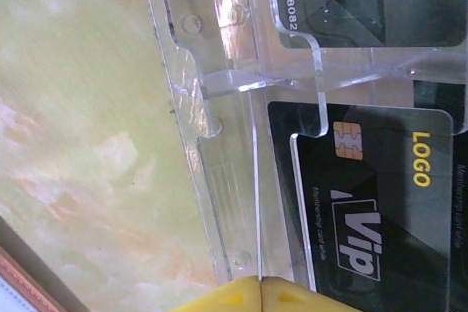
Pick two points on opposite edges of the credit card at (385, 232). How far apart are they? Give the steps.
Real size: about 5.0 cm
Opposite edges: (291, 230), (449, 234)
Size in the image = sqrt((449 - 291)^2 + (234 - 230)^2) = 158 px
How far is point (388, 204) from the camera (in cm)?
10.8
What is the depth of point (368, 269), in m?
0.121
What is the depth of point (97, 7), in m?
0.122
